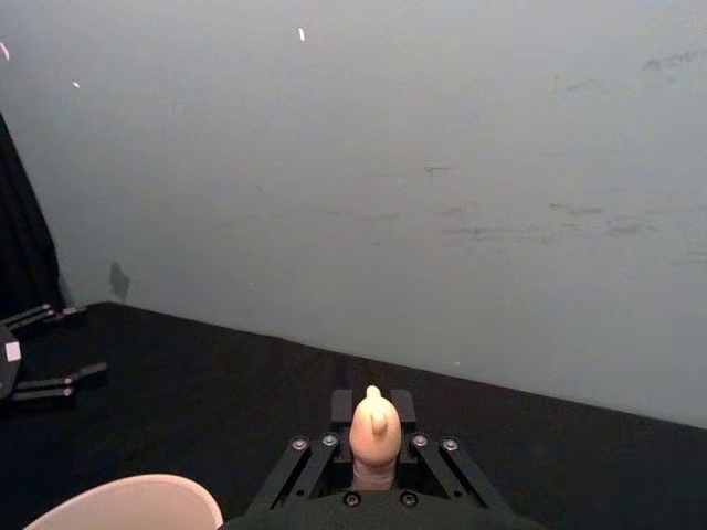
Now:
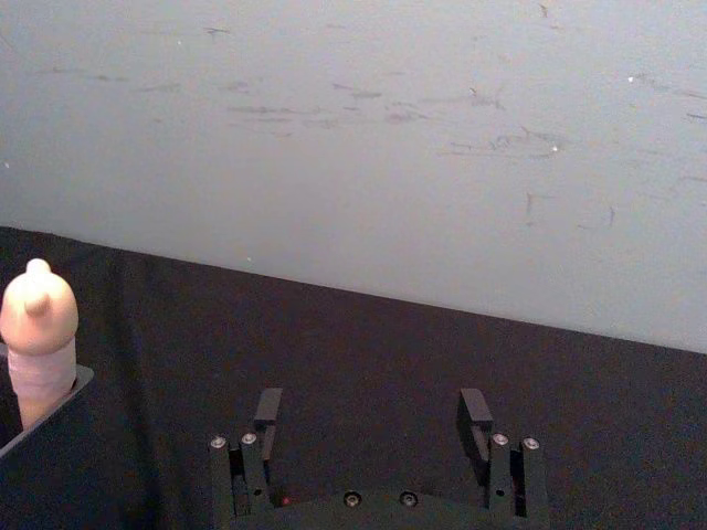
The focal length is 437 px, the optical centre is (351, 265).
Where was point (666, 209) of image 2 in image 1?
out of view
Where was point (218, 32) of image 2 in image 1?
[436, 170]
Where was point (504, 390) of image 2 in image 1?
out of view
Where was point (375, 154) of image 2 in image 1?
[596, 265]
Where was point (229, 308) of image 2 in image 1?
[450, 417]
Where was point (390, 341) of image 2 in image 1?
[635, 465]
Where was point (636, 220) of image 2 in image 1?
out of view
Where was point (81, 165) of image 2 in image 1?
[309, 281]
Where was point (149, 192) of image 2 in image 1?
[366, 303]
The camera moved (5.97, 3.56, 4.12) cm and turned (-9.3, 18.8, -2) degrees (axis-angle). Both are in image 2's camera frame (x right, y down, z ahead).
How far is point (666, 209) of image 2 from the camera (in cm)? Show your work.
Match in image 1: out of view, so can't triangulate
Estimated depth ≈ 32.9 cm
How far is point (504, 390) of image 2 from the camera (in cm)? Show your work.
Match in image 1: out of view, so can't triangulate
Estimated depth ≈ 31.7 cm
